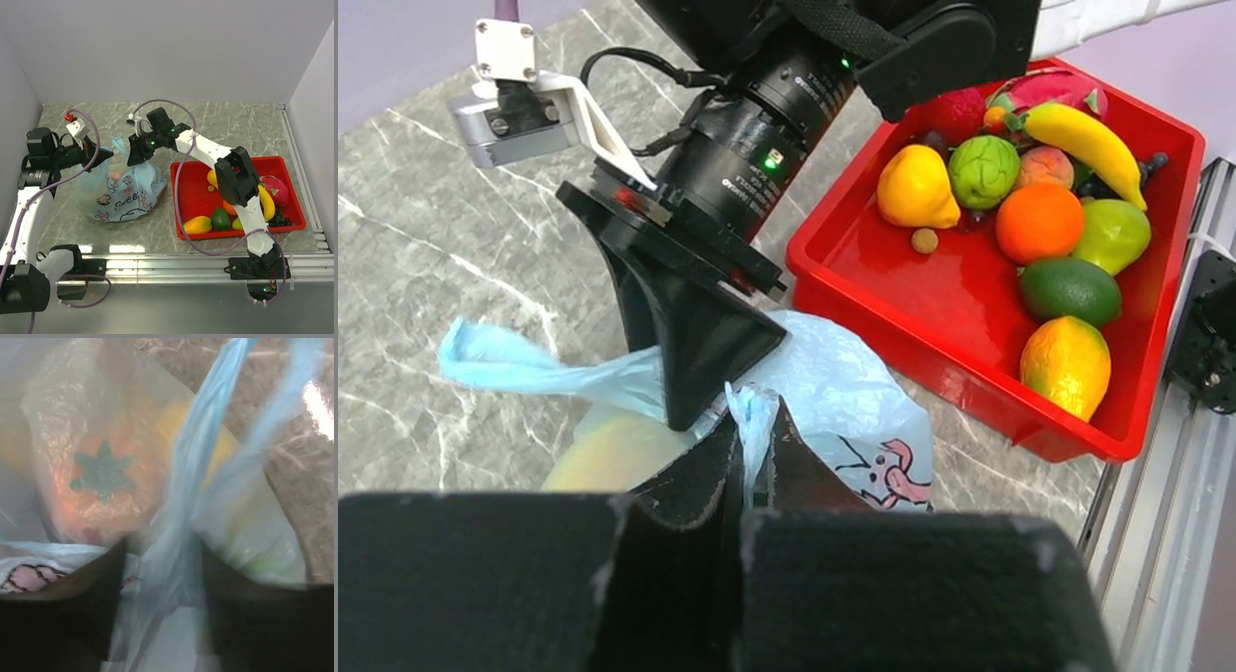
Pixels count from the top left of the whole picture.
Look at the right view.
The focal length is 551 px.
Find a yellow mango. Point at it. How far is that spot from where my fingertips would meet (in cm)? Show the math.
Where the fingertips would meet: pixel (762, 405), depth ≈ 14.9 cm
Yellow mango: pixel (1066, 367), depth ≈ 42.3 cm
Forward = object depth − fingertip depth = 42.3 − 14.9 = 27.4 cm
Right of the fingertips ≈ 22.4 cm
Down from the fingertips ≈ 0.4 cm
Distance = √(forward² + right² + down²) = √(27.4² + 22.4² + 0.4²) = 35.4 cm
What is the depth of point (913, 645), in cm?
2.9
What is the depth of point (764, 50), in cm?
24.2
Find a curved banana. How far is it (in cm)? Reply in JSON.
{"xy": [1081, 137], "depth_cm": 52.6}
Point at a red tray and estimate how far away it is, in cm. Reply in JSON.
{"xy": [955, 314], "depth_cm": 49.9}
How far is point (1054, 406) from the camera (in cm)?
38.5
